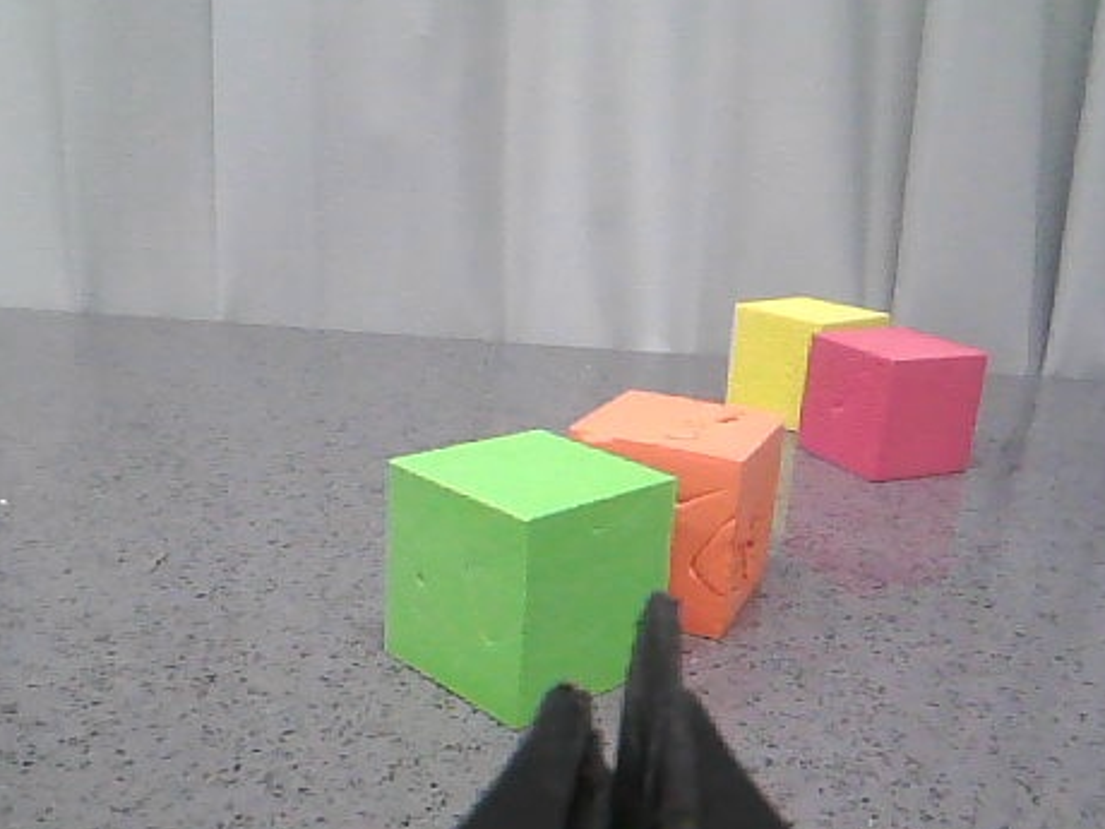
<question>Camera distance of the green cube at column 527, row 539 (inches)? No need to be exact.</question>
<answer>12 inches</answer>
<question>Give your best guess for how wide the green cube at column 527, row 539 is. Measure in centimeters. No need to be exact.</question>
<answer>8 centimeters</answer>
